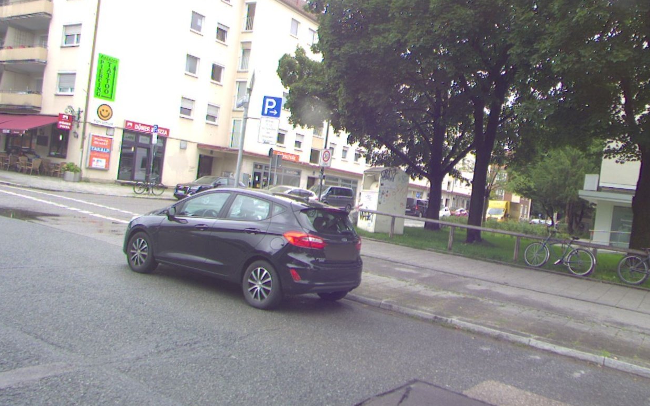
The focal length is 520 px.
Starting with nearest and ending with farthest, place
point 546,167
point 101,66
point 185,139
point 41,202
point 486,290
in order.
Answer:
point 486,290 < point 41,202 < point 101,66 < point 185,139 < point 546,167

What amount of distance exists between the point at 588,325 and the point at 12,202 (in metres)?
16.3

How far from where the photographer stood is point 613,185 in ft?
79.8

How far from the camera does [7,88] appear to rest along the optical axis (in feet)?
120

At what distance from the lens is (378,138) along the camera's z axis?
69.7ft

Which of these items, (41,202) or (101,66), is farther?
(101,66)

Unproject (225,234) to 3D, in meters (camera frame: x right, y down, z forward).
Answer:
(-1.30, 0.41, 7.13)

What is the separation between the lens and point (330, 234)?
267 inches

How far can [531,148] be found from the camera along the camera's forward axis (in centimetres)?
2314

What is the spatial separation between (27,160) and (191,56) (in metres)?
11.2

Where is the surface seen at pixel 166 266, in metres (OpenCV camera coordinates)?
(-2.55, 1.00, 8.89)

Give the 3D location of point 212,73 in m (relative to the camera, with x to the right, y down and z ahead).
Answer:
(-7.58, -8.54, 36.74)

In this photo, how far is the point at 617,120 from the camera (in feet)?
37.1

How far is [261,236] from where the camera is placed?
22.4ft

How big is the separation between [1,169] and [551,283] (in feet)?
103

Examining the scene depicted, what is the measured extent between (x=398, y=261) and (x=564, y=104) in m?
5.11

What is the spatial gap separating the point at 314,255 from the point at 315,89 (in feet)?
43.4

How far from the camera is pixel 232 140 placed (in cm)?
3841

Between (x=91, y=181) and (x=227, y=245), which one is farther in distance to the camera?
(x=91, y=181)

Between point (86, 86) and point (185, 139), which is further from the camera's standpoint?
point (185, 139)

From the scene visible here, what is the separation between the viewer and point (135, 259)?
8.33 m

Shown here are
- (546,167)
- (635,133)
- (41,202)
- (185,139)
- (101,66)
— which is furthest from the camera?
(546,167)

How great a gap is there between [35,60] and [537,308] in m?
37.9
